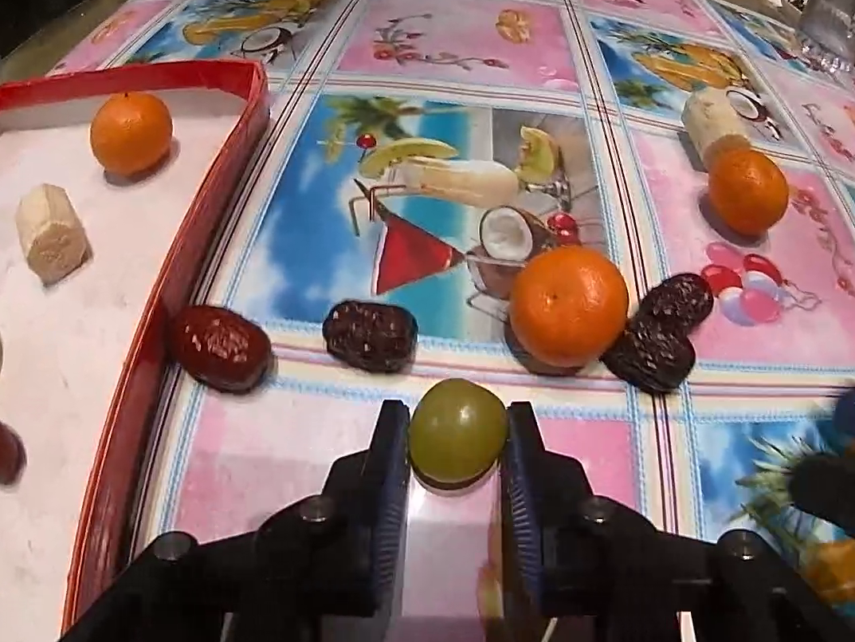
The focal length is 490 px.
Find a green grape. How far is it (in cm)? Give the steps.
Pixel: (460, 419)
Edge pixels: (412, 416), (500, 452)
Span in the image = √((500 - 412)² + (452 - 416)²) = 95 px
Real span ≈ 2.2 cm
Depth = focal length · real span / span in the image = 490 · 2.2 / 95 = 11.3 cm
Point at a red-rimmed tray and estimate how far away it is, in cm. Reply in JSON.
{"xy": [207, 96], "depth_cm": 18.7}
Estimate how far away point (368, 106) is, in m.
0.21
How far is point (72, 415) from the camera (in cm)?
11.4
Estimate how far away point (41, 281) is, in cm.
13.8
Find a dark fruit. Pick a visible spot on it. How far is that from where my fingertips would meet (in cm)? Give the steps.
Where the fingertips would meet: at (456, 415), depth ≈ 13.1 cm
Dark fruit: at (371, 337), depth ≈ 13.0 cm
Ahead = object depth - fingertip depth = 13.0 - 13.1 = -0.1 cm
Right of the fingertips ≈ -2.3 cm
Down from the fingertips ≈ -2.1 cm
Distance = √(ahead² + right² + down²) = √((-0.1)² + (-2.3)² + (-2.1)²) = 3.1 cm
